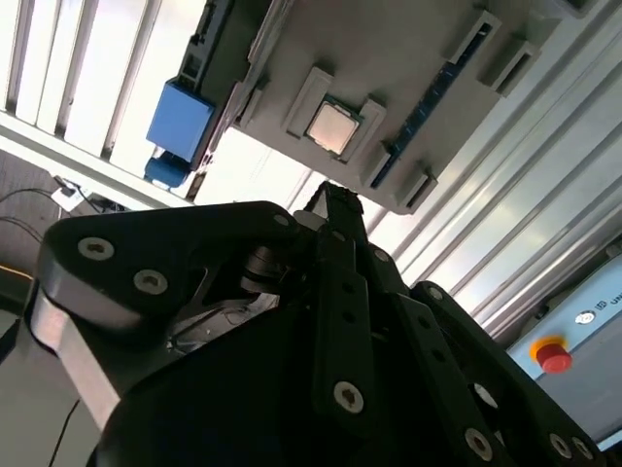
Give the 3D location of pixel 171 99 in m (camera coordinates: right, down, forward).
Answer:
(-0.055, -0.052, 0.152)

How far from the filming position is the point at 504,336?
43.4cm

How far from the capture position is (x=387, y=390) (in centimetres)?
8.0

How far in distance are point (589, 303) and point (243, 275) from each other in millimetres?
384

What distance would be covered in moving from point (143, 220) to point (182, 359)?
35mm

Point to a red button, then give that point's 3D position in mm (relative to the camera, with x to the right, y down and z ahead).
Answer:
(552,356), at (238, 122, 373)

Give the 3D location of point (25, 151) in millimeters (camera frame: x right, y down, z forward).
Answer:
(-248, -70, 333)

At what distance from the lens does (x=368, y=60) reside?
28.1 centimetres

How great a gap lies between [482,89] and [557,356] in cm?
26.8

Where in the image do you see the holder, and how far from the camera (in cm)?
(389, 57), 28.0 cm

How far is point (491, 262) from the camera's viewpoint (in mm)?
385

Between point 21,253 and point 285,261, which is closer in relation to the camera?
point 285,261

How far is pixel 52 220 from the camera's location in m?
1.35

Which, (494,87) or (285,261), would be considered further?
(494,87)

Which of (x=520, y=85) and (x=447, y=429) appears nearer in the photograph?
(x=447, y=429)

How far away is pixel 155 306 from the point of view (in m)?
0.07

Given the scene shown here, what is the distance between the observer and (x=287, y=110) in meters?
0.30

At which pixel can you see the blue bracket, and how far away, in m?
(180, 123), 0.157 m

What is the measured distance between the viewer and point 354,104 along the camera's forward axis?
29.8 cm

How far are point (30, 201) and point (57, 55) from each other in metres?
1.28
